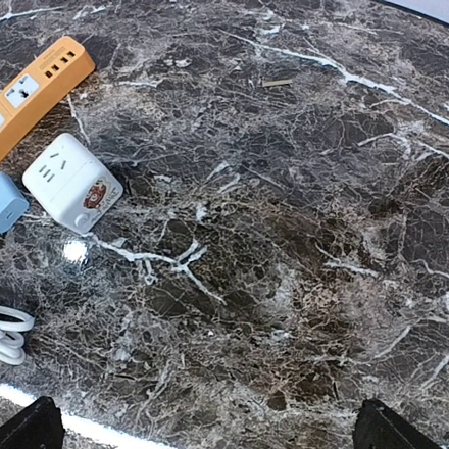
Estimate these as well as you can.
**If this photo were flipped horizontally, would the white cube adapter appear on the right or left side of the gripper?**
right

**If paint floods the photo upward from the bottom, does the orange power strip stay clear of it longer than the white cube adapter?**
yes

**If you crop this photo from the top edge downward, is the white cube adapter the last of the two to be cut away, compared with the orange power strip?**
yes

